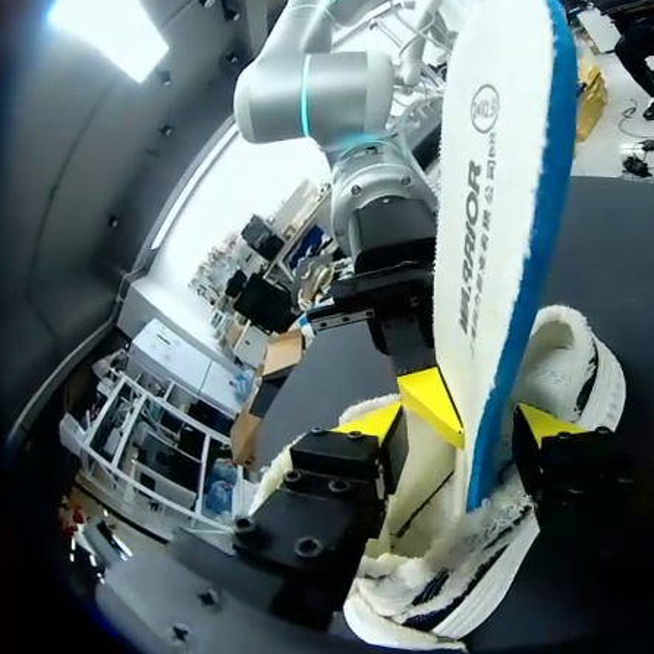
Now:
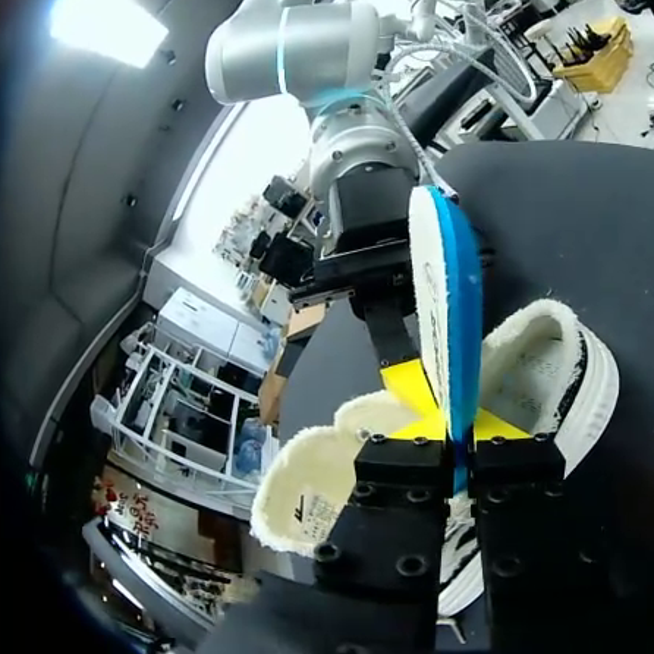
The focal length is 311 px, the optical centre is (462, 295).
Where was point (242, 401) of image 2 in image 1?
[213, 440]
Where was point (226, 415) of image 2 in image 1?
[196, 453]
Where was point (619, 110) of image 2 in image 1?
[593, 158]
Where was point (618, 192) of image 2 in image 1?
[602, 217]
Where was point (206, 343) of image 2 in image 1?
[177, 378]
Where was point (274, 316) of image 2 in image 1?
[247, 357]
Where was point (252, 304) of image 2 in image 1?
[225, 344]
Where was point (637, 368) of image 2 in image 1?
[636, 367]
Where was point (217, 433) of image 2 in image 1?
[187, 471]
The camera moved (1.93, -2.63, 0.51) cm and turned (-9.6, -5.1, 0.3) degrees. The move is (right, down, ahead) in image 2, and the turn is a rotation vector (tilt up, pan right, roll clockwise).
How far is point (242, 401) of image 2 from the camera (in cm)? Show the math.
Same point in image 1: (213, 440)
Lens distortion: too large to triangulate
Depth by eye ≈ 273.6 cm
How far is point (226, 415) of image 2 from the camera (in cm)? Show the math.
Same point in image 1: (196, 453)
Lens distortion: too large to triangulate
Depth by eye ≈ 243.1 cm
